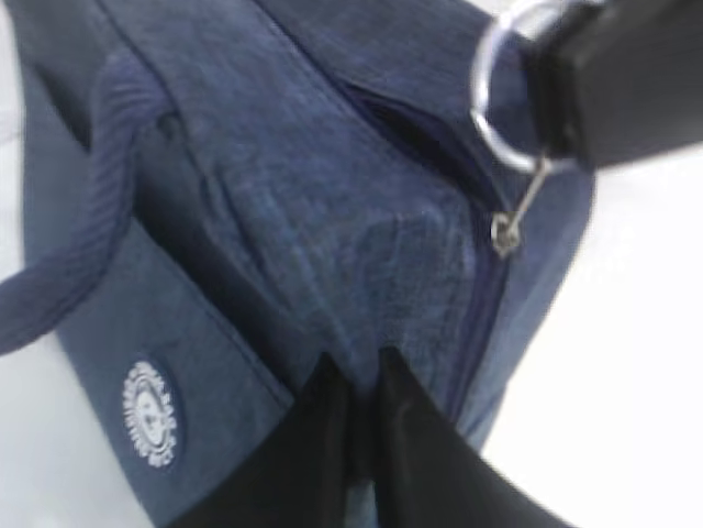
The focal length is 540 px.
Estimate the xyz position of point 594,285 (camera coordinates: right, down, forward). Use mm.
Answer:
(149, 24, 334)

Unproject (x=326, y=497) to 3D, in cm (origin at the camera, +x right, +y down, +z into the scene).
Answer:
(-0.3, 3.1, 6.7)

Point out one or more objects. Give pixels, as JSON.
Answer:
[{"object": "slider", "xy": [505, 233]}, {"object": "zipper", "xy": [480, 314]}, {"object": "loop handle", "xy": [82, 231]}]

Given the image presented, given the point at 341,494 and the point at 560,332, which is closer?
the point at 341,494

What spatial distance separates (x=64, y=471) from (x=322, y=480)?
197mm

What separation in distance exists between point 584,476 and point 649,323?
0.11m

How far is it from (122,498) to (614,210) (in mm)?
348

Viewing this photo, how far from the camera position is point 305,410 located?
0.09 metres

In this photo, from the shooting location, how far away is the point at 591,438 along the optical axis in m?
0.27

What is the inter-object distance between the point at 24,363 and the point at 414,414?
22.7 cm

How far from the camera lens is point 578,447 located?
0.26 meters

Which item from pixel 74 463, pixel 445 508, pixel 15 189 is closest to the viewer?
pixel 445 508

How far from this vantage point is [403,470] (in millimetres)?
73

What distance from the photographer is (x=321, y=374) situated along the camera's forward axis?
4.11 inches

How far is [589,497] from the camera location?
0.805ft

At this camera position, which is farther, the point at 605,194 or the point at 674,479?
the point at 605,194

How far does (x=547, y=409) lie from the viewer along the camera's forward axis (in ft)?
0.89

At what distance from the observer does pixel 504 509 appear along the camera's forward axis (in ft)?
0.21
